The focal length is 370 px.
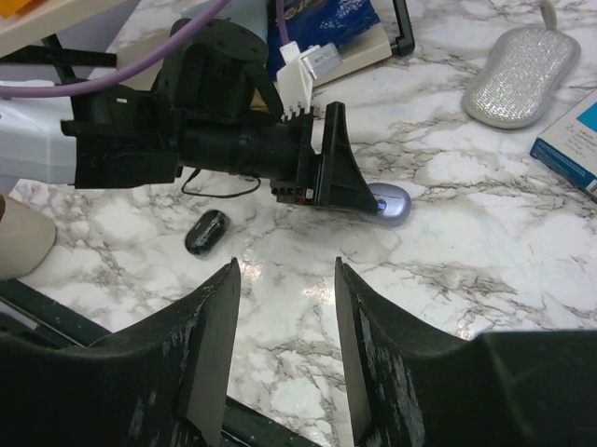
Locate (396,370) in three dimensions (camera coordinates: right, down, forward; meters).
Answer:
(0.015, 0.023, 0.057)

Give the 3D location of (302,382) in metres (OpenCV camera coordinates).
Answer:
(0.002, 0.166, 0.385)

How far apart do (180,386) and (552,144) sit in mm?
427

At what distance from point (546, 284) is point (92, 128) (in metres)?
0.417

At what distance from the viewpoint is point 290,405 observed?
1.244ft

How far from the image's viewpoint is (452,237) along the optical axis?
0.398 metres

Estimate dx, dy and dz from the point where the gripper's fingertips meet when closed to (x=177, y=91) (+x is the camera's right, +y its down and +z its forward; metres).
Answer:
(-0.085, -0.119, 0.120)

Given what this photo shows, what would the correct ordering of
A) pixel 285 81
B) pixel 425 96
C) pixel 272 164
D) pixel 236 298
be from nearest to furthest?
pixel 236 298
pixel 272 164
pixel 285 81
pixel 425 96

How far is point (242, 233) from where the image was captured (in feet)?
1.569

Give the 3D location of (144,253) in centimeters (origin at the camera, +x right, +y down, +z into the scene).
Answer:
(-22.0, 4.0, 51.3)

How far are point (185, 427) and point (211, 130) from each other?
26.7cm

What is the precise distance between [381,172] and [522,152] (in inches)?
6.23

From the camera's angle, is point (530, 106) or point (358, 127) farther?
point (358, 127)

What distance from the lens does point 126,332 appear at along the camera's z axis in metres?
0.082

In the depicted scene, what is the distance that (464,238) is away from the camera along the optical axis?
1.292ft

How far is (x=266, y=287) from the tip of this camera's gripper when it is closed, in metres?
0.297

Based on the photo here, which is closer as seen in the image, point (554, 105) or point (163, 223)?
point (554, 105)

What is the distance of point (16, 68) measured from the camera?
639 millimetres

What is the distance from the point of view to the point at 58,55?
549 millimetres

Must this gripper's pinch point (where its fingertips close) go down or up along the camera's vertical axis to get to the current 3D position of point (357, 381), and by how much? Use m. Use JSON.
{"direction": "down", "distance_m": 0.022}

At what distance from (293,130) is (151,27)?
56.9 centimetres

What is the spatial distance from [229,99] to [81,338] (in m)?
0.405

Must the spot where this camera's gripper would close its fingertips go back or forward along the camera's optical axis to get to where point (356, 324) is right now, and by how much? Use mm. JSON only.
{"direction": "back", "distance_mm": 53}

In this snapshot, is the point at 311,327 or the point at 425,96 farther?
the point at 425,96

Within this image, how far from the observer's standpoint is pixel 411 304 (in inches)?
15.09

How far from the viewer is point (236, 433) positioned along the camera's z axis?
15.16 inches

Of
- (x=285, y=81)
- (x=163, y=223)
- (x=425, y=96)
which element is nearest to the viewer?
(x=285, y=81)
